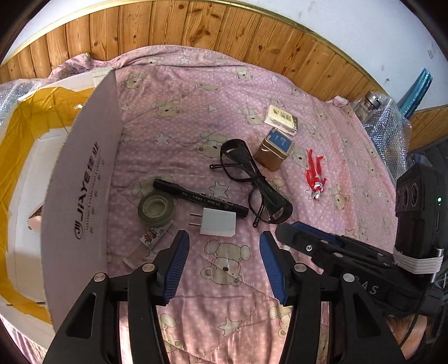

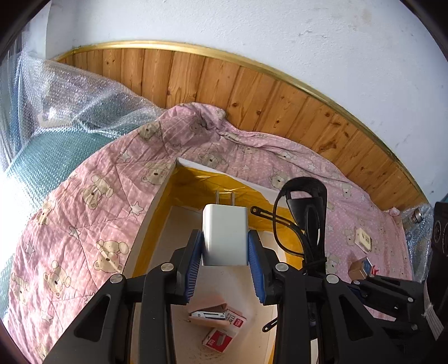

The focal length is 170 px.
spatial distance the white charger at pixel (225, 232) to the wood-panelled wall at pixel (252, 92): 395 millimetres.
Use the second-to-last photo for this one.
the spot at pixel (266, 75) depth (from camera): 393 millimetres.
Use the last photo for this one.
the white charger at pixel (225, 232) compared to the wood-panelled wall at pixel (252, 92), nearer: The white charger.
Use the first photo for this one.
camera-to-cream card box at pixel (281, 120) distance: 332 millimetres.
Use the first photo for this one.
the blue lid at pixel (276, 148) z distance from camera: 252 millimetres.
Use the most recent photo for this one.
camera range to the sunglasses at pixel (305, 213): 124 millimetres.
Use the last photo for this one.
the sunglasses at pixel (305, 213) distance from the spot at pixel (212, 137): 367 millimetres.
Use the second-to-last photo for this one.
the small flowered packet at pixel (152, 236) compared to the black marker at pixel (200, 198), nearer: The small flowered packet.
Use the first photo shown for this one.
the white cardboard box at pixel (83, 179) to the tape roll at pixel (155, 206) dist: 100 millimetres.
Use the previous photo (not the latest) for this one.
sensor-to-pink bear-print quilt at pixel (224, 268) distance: 201 millimetres.
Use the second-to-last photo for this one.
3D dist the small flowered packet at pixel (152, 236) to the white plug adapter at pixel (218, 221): 83 millimetres.
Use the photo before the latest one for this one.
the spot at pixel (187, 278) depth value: 184 millimetres.
